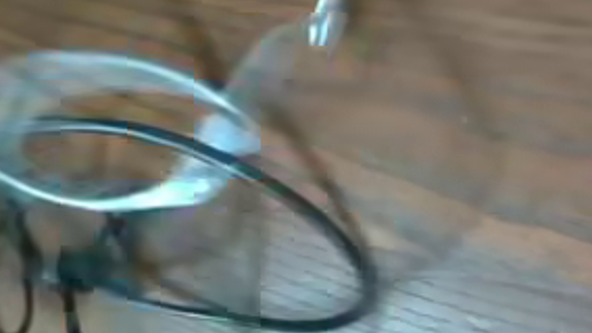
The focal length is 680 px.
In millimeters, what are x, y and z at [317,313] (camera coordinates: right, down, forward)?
(8, 59, 274)

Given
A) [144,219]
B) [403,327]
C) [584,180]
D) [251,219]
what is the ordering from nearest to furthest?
[584,180], [403,327], [251,219], [144,219]

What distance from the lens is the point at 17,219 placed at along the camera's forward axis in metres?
0.34

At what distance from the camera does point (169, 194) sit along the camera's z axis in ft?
0.99

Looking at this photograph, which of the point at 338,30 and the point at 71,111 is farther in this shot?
the point at 71,111

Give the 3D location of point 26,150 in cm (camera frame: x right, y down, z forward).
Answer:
(-14.1, -0.8, 33.8)

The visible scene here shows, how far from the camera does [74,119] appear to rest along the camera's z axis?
325mm

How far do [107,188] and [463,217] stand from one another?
163mm

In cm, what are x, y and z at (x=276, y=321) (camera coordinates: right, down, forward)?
(-0.9, 6.4, 28.1)

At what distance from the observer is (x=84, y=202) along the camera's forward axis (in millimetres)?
322

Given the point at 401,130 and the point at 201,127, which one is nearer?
the point at 401,130

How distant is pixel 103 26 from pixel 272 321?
6.31 inches

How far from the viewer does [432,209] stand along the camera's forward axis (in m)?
0.26

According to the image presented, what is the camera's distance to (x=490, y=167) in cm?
24.9

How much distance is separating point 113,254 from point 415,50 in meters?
0.17

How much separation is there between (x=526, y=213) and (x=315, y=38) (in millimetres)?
102

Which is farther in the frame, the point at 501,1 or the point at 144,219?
the point at 144,219

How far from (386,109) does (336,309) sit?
80 millimetres

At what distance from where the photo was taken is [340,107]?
0.888 feet

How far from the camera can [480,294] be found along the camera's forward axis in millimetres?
250

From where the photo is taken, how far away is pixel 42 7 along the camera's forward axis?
0.33 m

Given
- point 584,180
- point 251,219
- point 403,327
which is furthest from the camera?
point 251,219

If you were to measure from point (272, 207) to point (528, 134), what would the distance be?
100 mm
